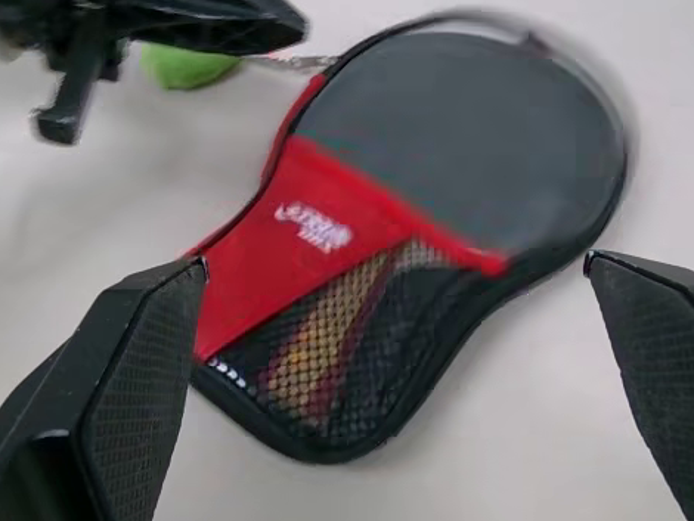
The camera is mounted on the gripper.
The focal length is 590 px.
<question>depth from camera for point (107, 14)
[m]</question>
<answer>Approximately 0.21 metres</answer>
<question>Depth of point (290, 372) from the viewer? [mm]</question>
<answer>Approximately 250 millimetres</answer>
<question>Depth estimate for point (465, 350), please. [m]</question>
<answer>Approximately 0.26 metres</answer>
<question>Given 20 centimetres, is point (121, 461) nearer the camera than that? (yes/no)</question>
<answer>Yes</answer>
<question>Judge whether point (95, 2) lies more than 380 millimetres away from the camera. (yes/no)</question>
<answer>No</answer>
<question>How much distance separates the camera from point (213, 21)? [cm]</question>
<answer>Approximately 22 centimetres</answer>
